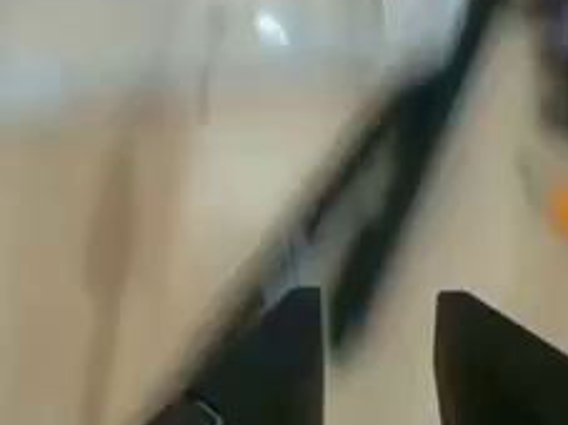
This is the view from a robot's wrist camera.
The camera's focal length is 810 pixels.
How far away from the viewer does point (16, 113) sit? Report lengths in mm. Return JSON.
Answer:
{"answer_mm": 201}
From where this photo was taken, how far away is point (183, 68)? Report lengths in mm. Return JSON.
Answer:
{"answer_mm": 207}
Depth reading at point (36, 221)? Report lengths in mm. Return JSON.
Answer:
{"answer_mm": 203}
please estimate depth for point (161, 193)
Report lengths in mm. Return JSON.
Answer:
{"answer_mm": 208}
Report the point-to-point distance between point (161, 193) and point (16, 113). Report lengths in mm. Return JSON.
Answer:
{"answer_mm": 41}
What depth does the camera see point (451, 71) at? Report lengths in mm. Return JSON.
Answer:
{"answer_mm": 216}
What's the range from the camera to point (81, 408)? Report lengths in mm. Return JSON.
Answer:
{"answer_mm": 206}
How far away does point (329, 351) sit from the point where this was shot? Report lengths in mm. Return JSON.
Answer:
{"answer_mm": 215}
